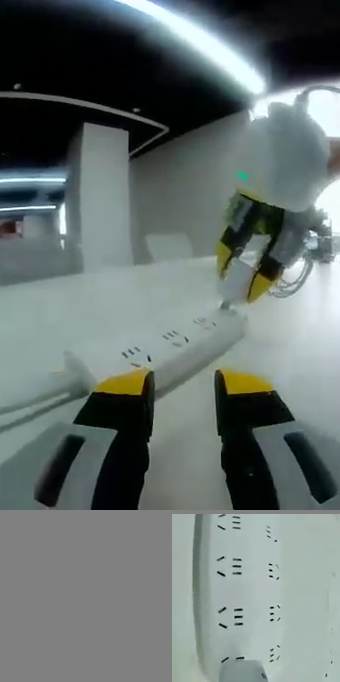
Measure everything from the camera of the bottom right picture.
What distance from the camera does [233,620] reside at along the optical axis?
0.460 ft

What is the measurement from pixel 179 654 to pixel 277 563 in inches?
5.58

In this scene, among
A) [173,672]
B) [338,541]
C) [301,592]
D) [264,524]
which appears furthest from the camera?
[338,541]

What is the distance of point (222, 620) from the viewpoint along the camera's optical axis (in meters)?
0.136

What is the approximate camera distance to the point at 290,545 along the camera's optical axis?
9.08 inches

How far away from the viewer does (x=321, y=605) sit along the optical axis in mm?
286

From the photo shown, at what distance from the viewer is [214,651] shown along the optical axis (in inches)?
5.28

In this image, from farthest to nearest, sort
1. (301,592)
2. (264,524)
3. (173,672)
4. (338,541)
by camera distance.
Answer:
(338,541)
(301,592)
(264,524)
(173,672)

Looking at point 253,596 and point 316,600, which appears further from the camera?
point 316,600

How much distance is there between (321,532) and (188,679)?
357 mm

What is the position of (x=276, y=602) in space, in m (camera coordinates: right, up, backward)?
(0.022, -0.004, -0.169)

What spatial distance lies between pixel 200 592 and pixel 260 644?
0.259 feet

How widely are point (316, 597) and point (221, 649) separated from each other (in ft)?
0.673

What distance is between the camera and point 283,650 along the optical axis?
21.5 cm

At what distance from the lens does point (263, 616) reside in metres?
0.155

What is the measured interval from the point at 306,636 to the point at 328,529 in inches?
10.44

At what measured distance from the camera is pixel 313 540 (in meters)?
0.278

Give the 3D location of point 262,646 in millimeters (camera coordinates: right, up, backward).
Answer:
(7, -50, -154)

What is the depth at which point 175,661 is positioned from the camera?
0.127 metres

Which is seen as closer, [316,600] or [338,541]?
[316,600]

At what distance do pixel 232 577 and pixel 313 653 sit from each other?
222mm

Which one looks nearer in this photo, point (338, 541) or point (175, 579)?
point (175, 579)

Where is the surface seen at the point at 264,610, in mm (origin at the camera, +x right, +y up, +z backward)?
(8, -12, -157)
